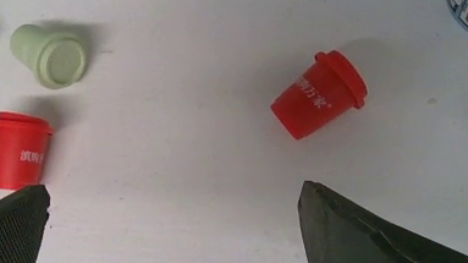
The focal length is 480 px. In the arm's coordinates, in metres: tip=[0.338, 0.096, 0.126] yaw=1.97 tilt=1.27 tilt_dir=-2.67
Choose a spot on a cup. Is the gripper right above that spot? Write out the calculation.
Cup: pixel (331, 88)
Spot straight below the gripper: (213, 255)
Gap right in the image ≈ 0.067 m
Gap up in the image ≈ 0.075 m
Image right, in the arm's axes = (cos(yaw), sin(yaw)) = (cos(1.97), sin(1.97)) = (-0.389, 0.921)
Image up, in the arm's axes = (-sin(yaw), cos(yaw)) = (-0.921, -0.389)
Move = gap right · image right + gap up · image up = 0.067 · (-0.389, 0.921) + 0.075 · (-0.921, -0.389) = (-0.095, 0.033) m
Target = tip + move = (0.338, 0.096) + (-0.095, 0.033) = (0.243, 0.129) m
Distance to move = √((-0.095)² + 0.033²) = 0.101 m
Lined up (within 0.02 m)? 0.101 ≥ 0.02, so no
